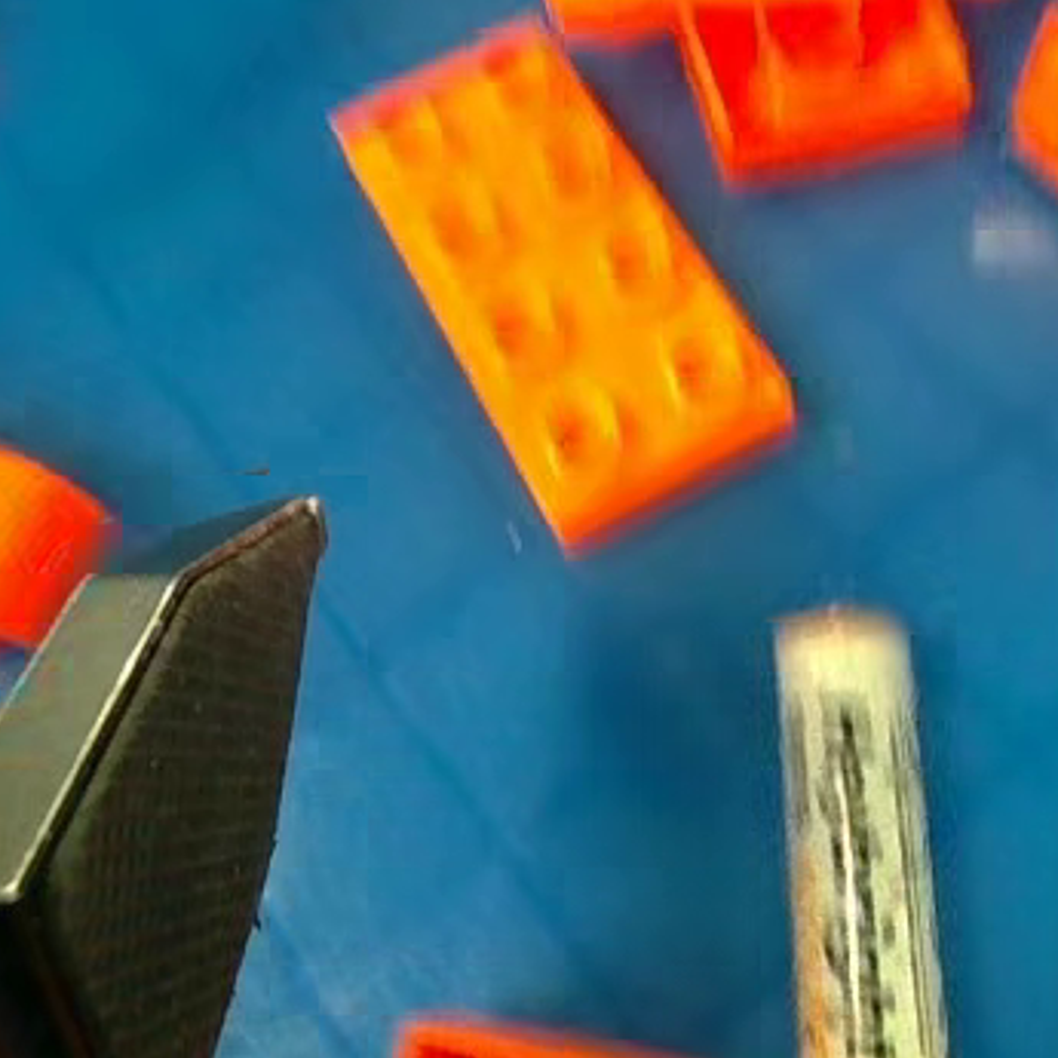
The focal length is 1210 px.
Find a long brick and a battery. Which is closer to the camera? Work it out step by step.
Long brick: pixel (568, 283), depth ≈ 14.8 cm
Battery: pixel (863, 915), depth ≈ 12.1 cm
Comparison: 12.1 < 14.8
Closer: battery
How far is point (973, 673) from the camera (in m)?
0.135
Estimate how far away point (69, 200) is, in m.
0.176
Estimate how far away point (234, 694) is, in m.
0.080
